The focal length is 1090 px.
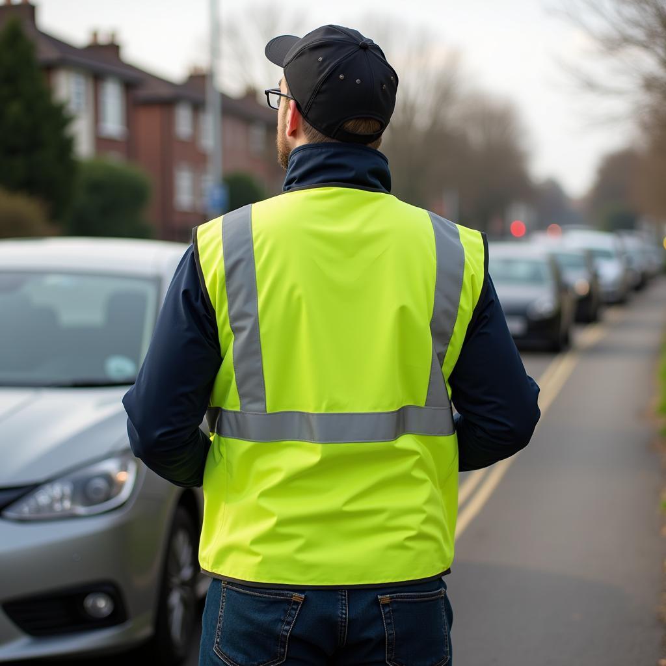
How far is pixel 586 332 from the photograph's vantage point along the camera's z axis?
936 inches

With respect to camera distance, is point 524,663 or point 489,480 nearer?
point 524,663

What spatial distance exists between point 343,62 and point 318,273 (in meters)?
0.43

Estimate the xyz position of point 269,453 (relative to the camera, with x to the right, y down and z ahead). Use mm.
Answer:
(-120, 227, 2045)

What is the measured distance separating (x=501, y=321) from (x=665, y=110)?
1137cm

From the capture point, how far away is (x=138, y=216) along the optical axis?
38.9 meters

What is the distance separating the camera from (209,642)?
2078 mm

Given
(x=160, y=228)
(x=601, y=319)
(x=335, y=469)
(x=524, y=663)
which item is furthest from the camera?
(x=160, y=228)

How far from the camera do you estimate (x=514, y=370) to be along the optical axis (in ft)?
7.14

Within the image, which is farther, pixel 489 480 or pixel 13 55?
pixel 13 55

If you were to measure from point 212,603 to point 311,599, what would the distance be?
0.70 feet

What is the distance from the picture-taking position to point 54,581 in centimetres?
369

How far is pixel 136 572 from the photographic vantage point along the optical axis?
3.89 m

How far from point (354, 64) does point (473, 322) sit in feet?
1.84

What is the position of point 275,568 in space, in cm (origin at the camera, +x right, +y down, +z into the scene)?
(-11, 44, 202)

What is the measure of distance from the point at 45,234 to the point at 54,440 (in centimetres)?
2055

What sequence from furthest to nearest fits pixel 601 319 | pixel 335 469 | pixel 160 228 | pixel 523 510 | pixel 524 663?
pixel 160 228
pixel 601 319
pixel 523 510
pixel 524 663
pixel 335 469

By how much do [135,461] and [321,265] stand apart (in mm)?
2138

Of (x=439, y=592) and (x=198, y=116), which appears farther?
(x=198, y=116)

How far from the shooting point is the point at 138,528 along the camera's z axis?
154 inches

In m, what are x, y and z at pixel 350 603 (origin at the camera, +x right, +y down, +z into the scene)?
(0.03, 0.51, 2.03)

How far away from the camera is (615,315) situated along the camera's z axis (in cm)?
2998

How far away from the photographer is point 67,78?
43625mm
